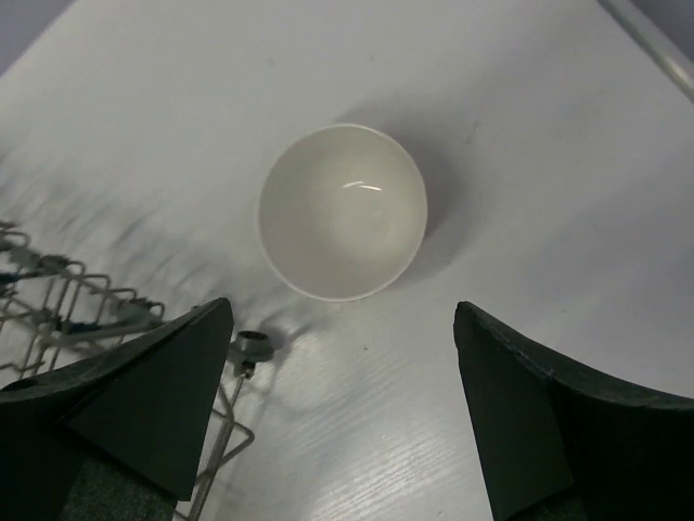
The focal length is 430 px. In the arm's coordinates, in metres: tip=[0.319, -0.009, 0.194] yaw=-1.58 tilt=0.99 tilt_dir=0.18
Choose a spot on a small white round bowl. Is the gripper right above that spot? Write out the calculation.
Small white round bowl: pixel (343, 203)
Going straight down, the gripper lands at: (420, 303)
Gap right in the image ≈ -0.060 m
Gap up in the image ≈ 0.078 m
Image right, in the arm's axes = (cos(yaw), sin(yaw)) = (cos(-1.58), sin(-1.58)) = (-0.009, -1.000)
Image up, in the arm's axes = (-sin(yaw), cos(yaw)) = (1.000, -0.009)
Move = gap right × image right + gap up × image up = -0.060 × (-0.009, -1.000) + 0.078 × (1.000, -0.009) = (0.079, 0.059) m
Goal = tip + move = (0.319, -0.009) + (0.079, 0.059) = (0.398, 0.050) m
Distance to move = √(0.079² + 0.059²) = 0.099 m
Lined up (within 0.02 m)? 0.099 ≥ 0.02, so no
